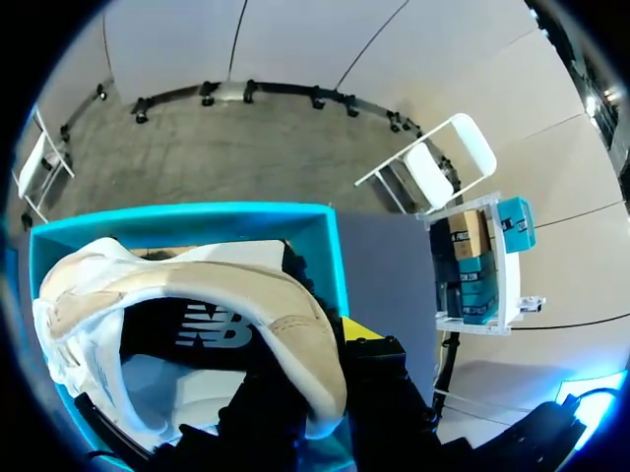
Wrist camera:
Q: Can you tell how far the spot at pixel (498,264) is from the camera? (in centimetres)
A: 86
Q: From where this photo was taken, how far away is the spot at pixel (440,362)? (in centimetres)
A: 144
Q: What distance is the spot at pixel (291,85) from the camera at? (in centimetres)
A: 131
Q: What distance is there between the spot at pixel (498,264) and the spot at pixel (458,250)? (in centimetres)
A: 29
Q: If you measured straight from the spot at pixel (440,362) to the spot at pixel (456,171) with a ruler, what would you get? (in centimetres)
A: 196
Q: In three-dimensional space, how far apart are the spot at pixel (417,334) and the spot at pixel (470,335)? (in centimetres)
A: 152
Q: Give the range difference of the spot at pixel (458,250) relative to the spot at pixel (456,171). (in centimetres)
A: -79
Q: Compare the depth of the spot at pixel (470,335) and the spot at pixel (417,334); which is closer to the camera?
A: spot at pixel (417,334)
